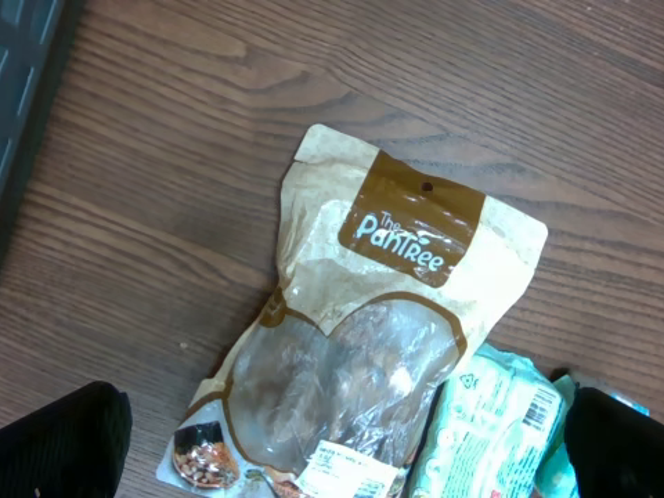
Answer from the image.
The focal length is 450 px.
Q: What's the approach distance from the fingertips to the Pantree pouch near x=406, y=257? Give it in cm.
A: 15.3 centimeters
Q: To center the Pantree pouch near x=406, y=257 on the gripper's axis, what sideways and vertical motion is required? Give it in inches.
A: 1.4 inches to the right; 1.7 inches down
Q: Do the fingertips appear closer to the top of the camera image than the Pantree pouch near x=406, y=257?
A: no
